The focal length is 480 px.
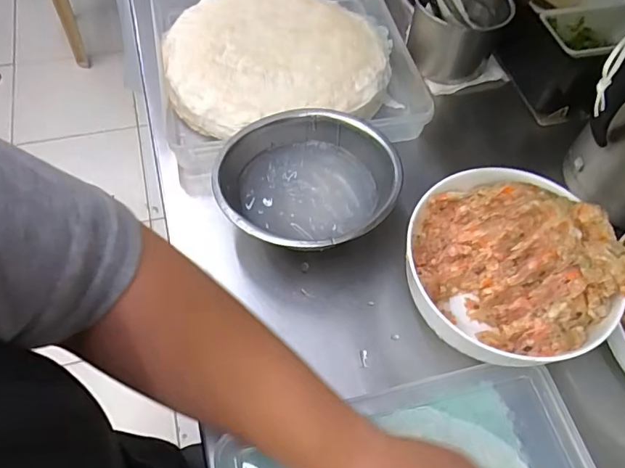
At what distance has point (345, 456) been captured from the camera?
307 millimetres

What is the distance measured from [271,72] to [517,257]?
1.112 ft

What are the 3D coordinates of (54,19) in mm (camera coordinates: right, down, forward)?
(-919, -766, 1778)

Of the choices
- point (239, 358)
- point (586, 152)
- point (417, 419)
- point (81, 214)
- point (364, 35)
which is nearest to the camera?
point (81, 214)

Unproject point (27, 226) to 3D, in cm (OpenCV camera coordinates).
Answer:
(-12.9, -0.3, 22.3)

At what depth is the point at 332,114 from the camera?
1.652 feet

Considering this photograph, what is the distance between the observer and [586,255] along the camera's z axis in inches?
15.26

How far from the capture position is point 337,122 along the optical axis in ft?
1.66

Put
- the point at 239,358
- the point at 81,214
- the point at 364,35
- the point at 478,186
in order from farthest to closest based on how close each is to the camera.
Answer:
the point at 364,35 → the point at 478,186 → the point at 239,358 → the point at 81,214

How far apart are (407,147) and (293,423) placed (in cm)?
39.3

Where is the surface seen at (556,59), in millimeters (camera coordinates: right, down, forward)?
(278, -199, 547)

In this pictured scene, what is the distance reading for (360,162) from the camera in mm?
509

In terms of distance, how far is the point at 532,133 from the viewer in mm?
637

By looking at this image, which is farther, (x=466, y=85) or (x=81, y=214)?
(x=466, y=85)

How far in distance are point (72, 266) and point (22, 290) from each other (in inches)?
0.92

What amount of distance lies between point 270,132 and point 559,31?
37.1 cm

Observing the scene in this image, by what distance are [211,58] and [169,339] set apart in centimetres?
39.4

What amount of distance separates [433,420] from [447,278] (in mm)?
130

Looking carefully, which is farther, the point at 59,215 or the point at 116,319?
the point at 116,319

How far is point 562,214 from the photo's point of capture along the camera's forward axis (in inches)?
15.69

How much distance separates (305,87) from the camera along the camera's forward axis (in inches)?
21.85

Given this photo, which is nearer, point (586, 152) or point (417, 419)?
point (417, 419)

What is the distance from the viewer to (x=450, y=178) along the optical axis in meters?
0.45
